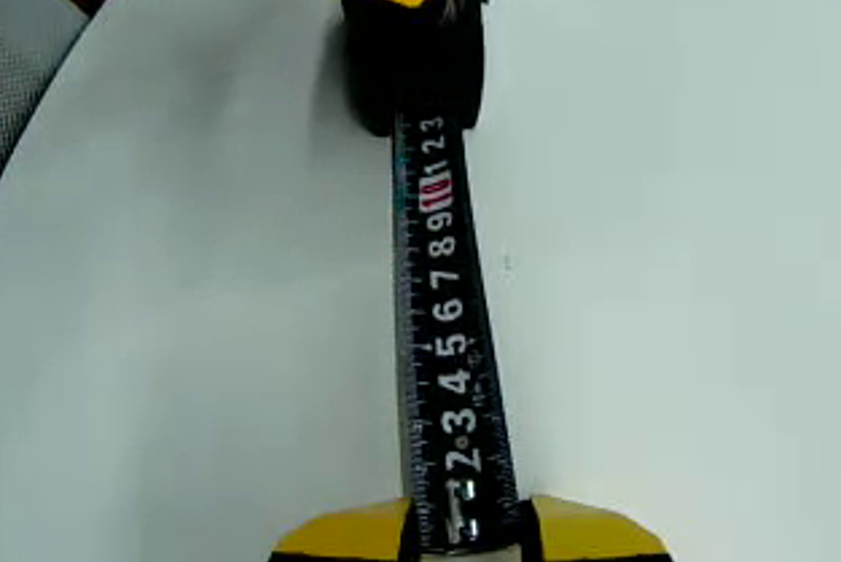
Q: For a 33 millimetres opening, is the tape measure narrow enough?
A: Yes
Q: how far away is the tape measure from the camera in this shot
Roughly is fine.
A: 117 millimetres.
